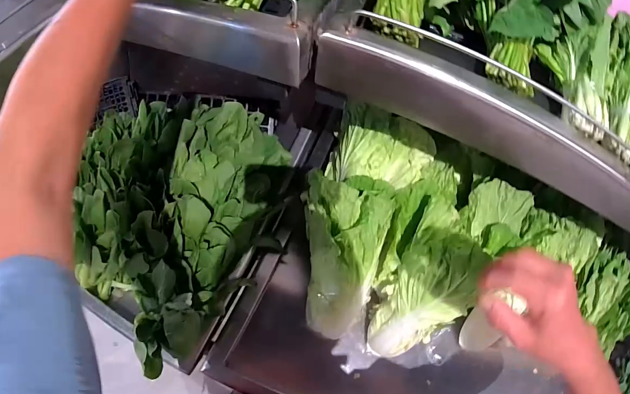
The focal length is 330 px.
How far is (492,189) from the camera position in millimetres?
467

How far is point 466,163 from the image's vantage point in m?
0.56

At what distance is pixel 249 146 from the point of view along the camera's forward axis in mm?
579

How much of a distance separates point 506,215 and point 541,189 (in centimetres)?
12.4

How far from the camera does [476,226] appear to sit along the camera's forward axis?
0.47 metres

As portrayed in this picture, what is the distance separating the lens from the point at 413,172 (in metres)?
0.53

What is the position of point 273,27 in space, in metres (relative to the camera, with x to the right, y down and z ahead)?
(-0.040, -0.180, 0.321)

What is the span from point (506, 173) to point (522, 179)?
0.127 feet

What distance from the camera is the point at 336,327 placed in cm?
51.2

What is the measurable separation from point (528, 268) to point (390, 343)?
341mm

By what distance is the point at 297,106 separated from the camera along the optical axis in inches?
28.72

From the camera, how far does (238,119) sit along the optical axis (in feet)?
1.84

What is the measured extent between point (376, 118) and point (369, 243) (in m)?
0.19

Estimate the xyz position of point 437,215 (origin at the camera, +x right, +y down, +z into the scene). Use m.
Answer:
(0.185, 0.031, 0.479)

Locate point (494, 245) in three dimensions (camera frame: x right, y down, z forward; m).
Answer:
(0.281, 0.082, 0.458)

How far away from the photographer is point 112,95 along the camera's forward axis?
57.3 cm
